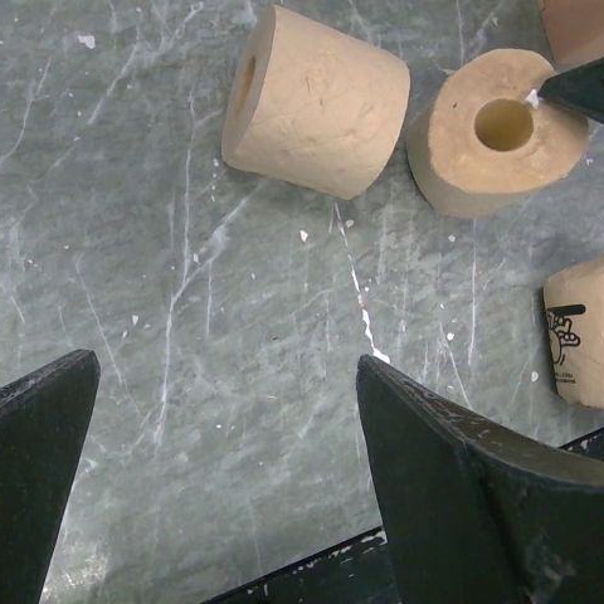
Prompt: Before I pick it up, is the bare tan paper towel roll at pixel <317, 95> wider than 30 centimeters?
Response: No

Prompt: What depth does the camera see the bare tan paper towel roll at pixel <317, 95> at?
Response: 13.0 inches

